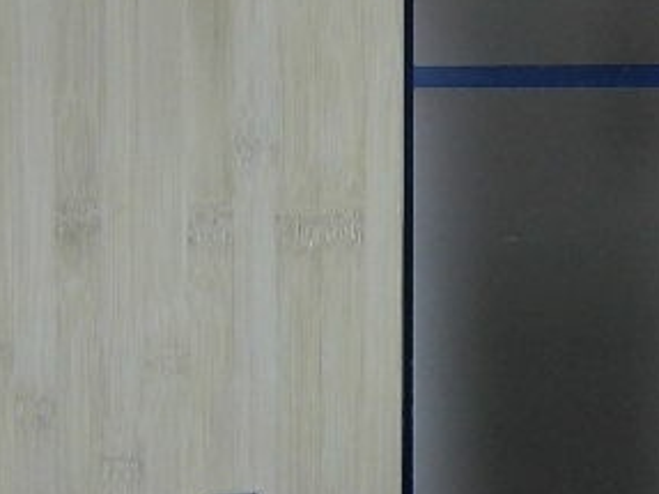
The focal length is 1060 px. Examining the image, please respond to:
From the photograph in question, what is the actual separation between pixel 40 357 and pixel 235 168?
0.117m

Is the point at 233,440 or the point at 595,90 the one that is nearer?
the point at 595,90

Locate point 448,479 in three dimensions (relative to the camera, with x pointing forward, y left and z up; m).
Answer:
(0.500, -0.055, -0.106)

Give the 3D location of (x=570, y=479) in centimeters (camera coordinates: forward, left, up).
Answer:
(49.4, -11.1, -10.7)

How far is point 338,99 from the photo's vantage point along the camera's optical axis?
0.459 m

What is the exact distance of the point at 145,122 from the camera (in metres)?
0.467

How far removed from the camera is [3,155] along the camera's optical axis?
1.561ft

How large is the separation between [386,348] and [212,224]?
93mm

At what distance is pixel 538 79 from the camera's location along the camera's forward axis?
18.19 inches

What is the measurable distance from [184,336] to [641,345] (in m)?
0.204

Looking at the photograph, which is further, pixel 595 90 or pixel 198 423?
pixel 198 423

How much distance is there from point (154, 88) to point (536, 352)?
0.205 m

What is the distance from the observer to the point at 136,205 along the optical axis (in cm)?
47.4

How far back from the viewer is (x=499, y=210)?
47.5 centimetres

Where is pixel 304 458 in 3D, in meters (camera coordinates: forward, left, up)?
(0.489, 0.010, -0.092)

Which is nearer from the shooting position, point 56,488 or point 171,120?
point 171,120

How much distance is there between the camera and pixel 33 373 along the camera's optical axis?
49.2cm

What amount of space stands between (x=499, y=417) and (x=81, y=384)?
18.4cm

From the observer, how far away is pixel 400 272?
0.472 metres

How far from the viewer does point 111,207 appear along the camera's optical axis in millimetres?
476

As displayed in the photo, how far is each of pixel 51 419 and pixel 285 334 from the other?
4.21 inches
